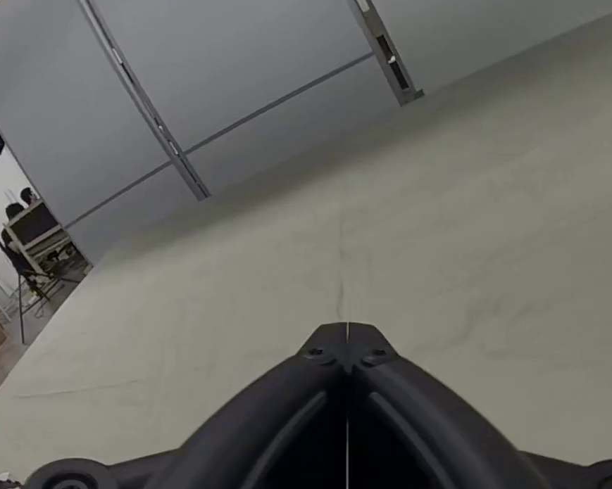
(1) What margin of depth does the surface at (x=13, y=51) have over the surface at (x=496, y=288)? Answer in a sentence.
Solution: Depth difference is 1.10 m.
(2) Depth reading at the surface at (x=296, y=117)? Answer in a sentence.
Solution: The surface at (x=296, y=117) sits about 1.55 m away.
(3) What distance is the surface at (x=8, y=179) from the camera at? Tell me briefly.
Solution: Maybe 5.52 m.
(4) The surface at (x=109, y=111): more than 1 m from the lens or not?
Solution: yes
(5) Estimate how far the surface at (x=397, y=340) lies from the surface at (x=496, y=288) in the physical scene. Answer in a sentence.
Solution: That's roughly 0.13 m.
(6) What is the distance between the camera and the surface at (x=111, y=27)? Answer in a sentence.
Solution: That's 1.42 m.
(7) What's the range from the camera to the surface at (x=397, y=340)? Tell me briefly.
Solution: Estimated at 0.44 m.
